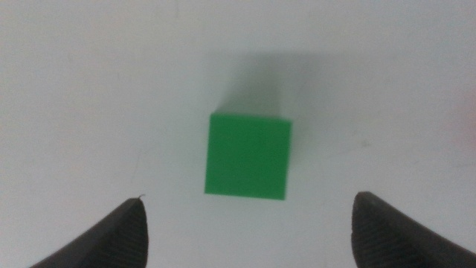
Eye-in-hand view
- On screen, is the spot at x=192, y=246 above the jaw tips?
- No.
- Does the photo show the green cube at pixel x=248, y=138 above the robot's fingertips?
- Yes.
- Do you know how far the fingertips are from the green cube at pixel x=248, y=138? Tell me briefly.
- Around 8.5 centimeters to the green cube at pixel x=248, y=138.
